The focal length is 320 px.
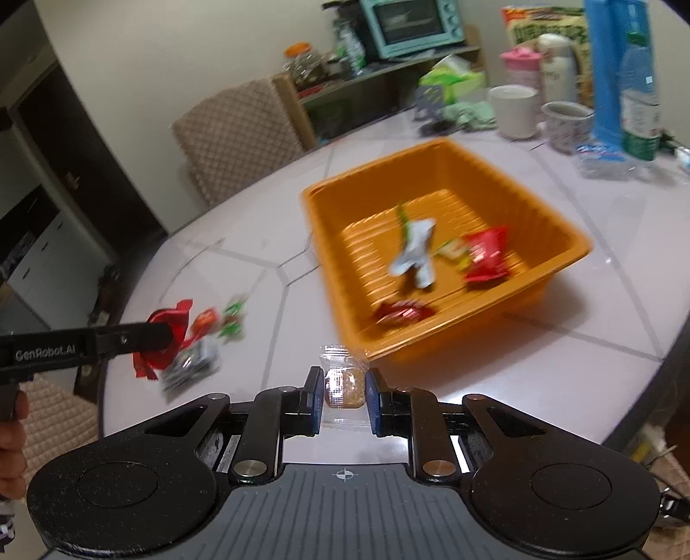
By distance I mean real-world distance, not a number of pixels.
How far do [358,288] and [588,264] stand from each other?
0.248 m

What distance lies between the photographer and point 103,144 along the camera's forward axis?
2.000 meters

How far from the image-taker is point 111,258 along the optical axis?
2.605 metres

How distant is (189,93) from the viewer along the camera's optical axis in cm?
106.7

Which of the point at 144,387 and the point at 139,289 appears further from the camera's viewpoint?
the point at 139,289

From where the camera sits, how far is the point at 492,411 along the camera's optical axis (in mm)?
80

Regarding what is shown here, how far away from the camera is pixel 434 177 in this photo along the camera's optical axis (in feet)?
1.336

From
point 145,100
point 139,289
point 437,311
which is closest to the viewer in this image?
point 437,311

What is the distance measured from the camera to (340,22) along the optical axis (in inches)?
39.22

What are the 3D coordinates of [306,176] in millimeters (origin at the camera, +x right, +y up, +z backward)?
(-73, 236, -596)

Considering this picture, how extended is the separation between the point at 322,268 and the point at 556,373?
0.731 ft

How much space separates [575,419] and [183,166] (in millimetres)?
1575

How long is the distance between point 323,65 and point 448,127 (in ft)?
2.870

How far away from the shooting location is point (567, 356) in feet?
0.723

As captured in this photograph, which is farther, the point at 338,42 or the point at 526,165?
the point at 338,42

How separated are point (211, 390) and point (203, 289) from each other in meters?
0.190

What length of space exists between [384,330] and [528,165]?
0.355 m

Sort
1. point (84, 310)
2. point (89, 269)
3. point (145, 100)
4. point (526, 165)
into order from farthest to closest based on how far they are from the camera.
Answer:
point (89, 269), point (84, 310), point (145, 100), point (526, 165)

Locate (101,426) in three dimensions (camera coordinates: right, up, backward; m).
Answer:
(-0.351, -0.187, -0.342)

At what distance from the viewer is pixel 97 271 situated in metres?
2.397

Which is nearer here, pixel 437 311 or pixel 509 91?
pixel 437 311

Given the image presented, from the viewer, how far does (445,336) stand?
257 mm

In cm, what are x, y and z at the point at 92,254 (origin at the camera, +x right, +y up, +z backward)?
(-241.8, 41.3, -239.5)
